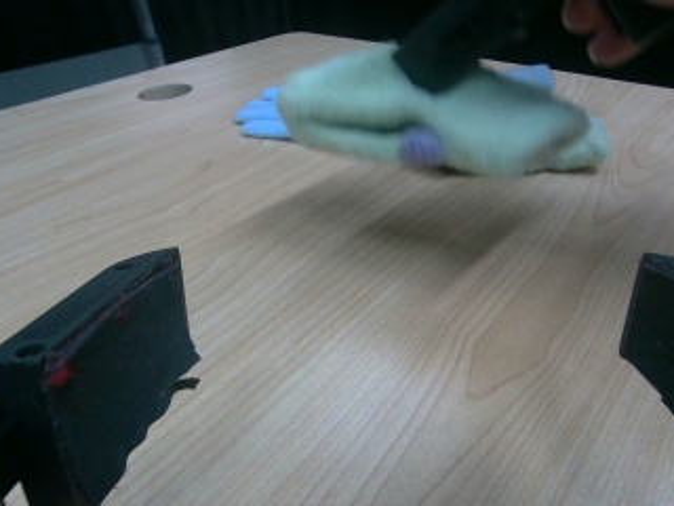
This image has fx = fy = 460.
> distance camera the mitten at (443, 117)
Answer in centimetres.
16 centimetres.
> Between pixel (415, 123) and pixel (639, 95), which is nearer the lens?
Pixel (415, 123).
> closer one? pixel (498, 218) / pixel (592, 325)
Pixel (592, 325).
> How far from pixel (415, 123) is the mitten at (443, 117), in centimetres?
1 centimetre.
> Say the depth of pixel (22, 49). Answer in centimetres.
113 centimetres.
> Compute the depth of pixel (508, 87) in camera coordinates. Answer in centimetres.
17 centimetres.
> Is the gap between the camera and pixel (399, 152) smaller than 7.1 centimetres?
Nope.
